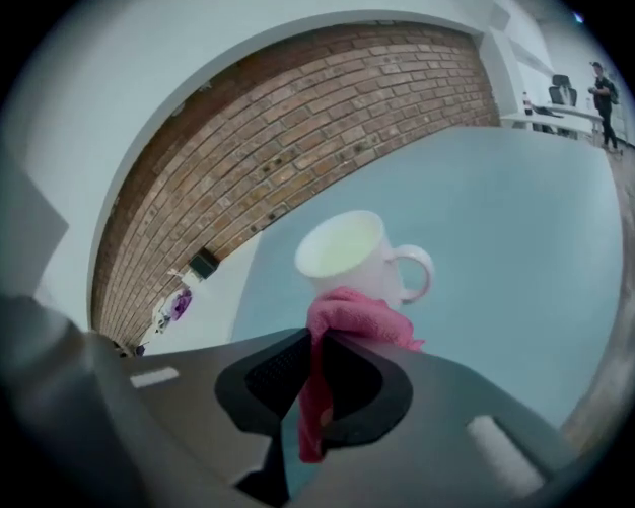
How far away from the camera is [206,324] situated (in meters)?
0.339

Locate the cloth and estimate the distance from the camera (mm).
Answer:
(349, 313), 102 mm

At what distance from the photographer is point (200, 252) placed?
617 millimetres

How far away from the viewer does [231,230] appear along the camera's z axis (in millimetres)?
680

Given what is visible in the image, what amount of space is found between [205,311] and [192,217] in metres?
0.481

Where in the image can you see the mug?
(349, 252)

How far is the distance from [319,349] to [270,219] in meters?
0.672

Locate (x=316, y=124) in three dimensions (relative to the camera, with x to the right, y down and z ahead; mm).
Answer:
(-3, -534, 522)

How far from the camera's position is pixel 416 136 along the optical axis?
1.913 ft

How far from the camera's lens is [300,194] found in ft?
2.159

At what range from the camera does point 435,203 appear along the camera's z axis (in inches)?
8.83

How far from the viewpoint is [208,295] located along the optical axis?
48.2 cm

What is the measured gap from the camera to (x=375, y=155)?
2.026 ft

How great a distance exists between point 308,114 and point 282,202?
1.288 feet

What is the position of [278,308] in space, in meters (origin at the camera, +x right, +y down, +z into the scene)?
(-0.067, 0.093, 0.248)

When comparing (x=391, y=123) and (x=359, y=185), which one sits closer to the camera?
(x=359, y=185)

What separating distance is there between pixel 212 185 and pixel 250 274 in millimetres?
472

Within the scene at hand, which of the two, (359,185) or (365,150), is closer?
(359,185)

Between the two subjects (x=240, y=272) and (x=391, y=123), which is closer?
(x=240, y=272)
